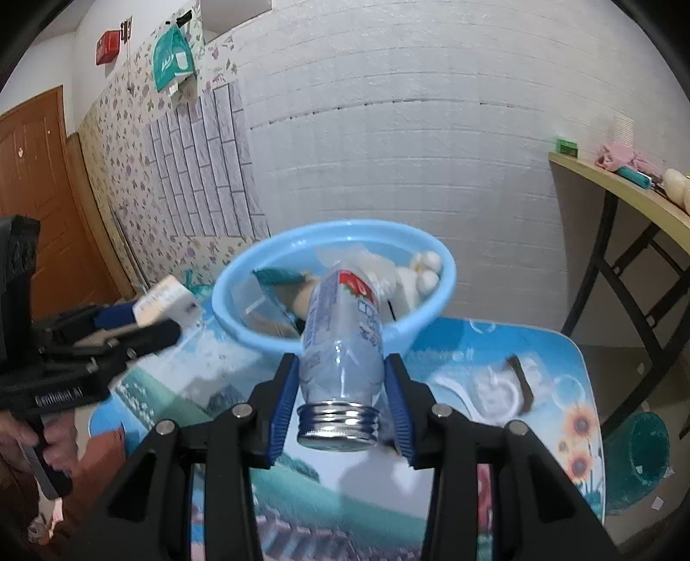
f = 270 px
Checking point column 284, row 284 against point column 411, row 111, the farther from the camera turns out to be point column 411, row 111.
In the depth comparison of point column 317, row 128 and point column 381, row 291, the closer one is point column 381, row 291.
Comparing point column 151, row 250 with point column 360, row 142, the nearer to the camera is point column 360, row 142.
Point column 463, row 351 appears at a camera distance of 269 mm.
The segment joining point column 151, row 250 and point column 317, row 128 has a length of 1274 mm.
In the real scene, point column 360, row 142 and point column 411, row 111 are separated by 166 mm, point to point.
